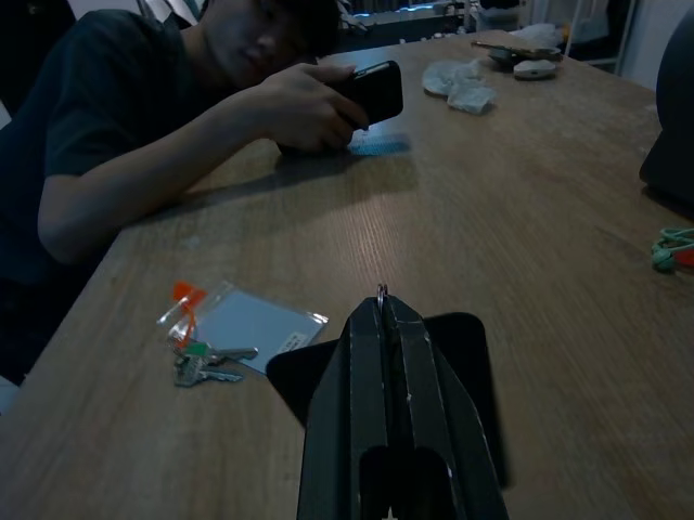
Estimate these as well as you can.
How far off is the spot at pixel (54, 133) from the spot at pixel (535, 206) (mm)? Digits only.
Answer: 539
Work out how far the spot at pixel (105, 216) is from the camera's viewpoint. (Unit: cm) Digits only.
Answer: 46.5
